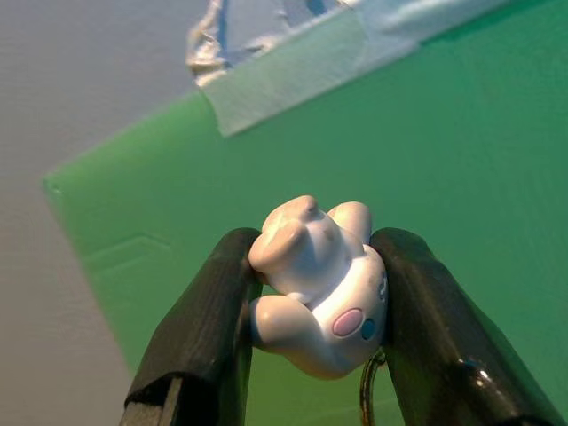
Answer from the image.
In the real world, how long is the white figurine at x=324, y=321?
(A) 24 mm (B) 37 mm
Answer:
(B) 37 mm
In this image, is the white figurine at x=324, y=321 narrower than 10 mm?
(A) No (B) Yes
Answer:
(A) No
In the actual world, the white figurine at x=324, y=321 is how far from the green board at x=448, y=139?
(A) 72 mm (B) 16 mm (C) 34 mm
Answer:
(A) 72 mm
